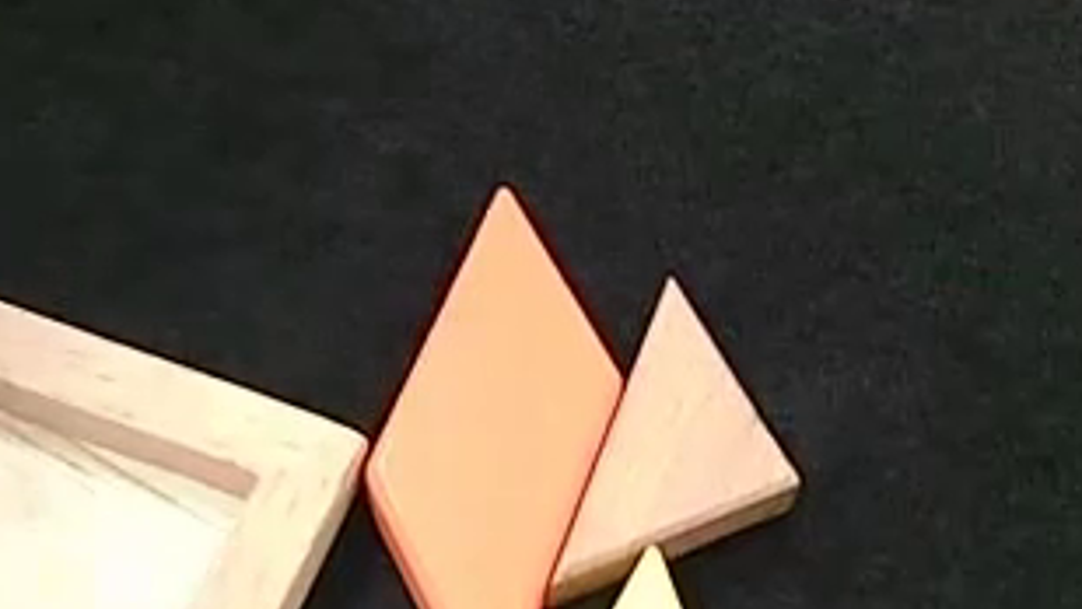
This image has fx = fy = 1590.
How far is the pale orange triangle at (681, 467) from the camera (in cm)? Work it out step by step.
Actual size ≈ 2.3 cm
Opposite edges: (608, 440), (785, 507)
Size in pixels = √((785 - 608)² + (507 - 440)²) = 189 px
Distance = focal length · actual size / size in pixels = 1590 · 2.3 / 189 = 19.3 cm
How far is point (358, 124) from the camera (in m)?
0.213
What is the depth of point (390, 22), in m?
0.222
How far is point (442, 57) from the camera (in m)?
0.221
